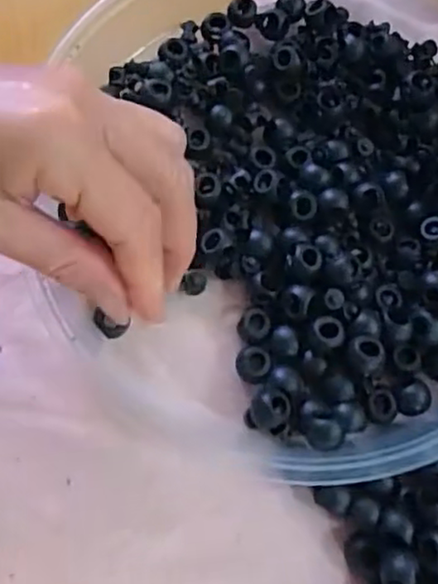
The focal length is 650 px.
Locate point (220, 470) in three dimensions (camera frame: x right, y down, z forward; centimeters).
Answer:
(0.0, 7.0, 28.4)

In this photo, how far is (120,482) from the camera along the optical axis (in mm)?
281

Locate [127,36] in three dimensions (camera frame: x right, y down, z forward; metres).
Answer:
(-0.044, -0.123, 0.297)

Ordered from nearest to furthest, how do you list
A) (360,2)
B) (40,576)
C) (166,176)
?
1. (166,176)
2. (40,576)
3. (360,2)

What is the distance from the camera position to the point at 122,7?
28.4cm

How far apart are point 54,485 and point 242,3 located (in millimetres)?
235

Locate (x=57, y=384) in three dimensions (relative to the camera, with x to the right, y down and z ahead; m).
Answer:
(-0.068, 0.037, 0.285)

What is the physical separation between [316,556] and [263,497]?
0.030m

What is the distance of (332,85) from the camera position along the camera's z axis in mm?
301

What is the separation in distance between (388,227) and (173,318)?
105mm

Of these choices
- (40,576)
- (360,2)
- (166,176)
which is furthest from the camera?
(360,2)

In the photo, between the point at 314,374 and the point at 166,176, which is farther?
the point at 314,374

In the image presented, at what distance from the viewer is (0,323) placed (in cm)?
28.7

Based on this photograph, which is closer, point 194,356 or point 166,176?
point 166,176

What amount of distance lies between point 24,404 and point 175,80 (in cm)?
15.9

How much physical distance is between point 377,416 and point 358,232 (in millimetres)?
79

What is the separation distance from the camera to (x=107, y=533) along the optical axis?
10.94 inches

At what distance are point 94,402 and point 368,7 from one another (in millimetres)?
241

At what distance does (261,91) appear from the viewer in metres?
0.306

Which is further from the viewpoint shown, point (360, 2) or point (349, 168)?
point (360, 2)

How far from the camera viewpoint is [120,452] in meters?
0.283

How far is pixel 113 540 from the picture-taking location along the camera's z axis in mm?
278

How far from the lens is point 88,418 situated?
0.284 meters
